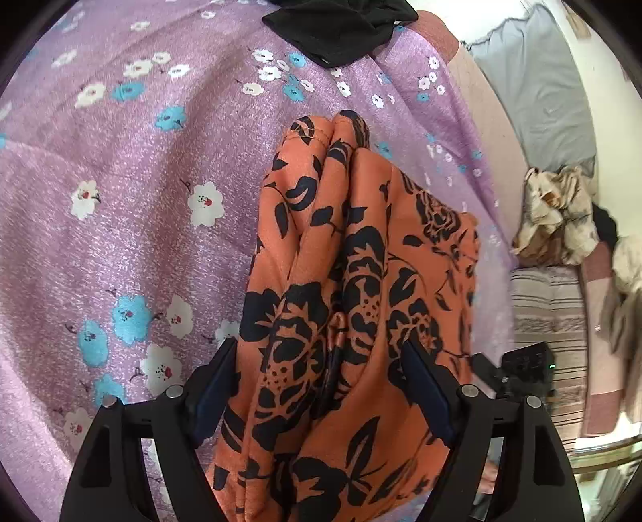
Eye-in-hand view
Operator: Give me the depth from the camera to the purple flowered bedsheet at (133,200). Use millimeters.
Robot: ~91 millimetres
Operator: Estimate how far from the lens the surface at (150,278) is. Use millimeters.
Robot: ~92 millimetres
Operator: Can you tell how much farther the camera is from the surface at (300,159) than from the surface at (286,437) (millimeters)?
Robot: ~39 millimetres
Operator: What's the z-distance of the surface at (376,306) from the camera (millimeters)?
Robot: ~107 millimetres
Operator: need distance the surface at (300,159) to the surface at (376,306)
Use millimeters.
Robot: ~88 millimetres
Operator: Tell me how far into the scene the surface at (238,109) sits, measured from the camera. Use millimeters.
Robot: ~141 millimetres
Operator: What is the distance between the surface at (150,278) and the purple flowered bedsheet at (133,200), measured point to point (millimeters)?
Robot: ~41 millimetres
